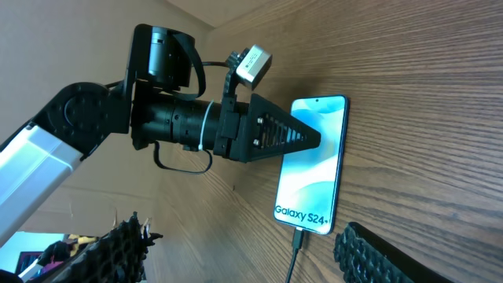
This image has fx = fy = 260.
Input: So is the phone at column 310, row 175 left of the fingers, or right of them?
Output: From what I can see, right.
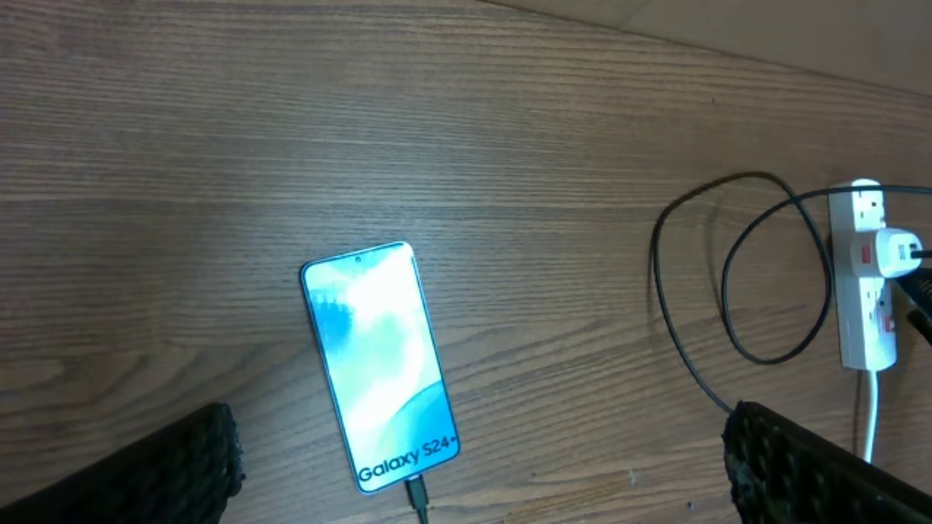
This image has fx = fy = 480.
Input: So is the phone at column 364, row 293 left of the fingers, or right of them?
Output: From what I can see, left.
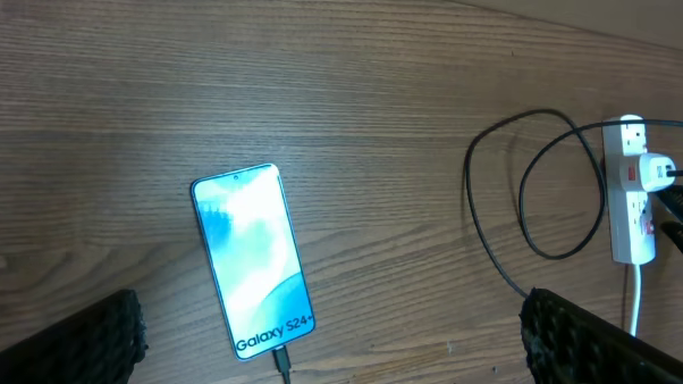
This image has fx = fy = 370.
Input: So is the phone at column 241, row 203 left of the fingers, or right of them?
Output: From what I can see, left.
